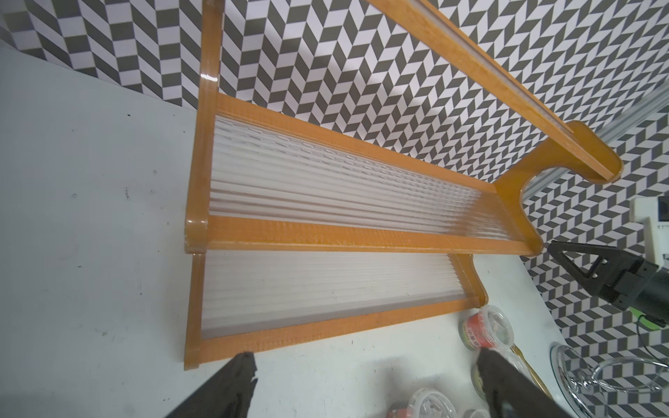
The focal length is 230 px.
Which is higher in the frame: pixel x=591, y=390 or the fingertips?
the fingertips

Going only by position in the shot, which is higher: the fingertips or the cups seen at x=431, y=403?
the fingertips

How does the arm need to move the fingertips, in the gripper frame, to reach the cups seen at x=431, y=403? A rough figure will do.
9 cm to the right, 21 cm down, 9 cm forward

